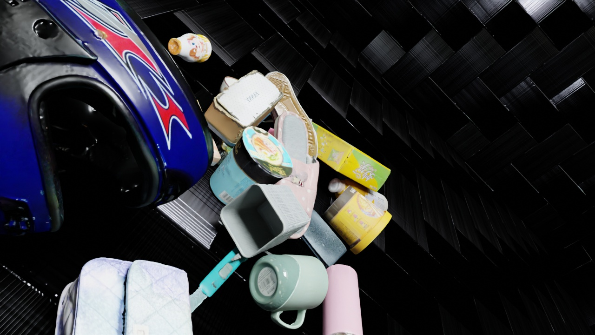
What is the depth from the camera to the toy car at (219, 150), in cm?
82.0
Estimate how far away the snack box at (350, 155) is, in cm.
108.7
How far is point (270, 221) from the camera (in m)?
0.653
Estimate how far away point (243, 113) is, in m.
0.796
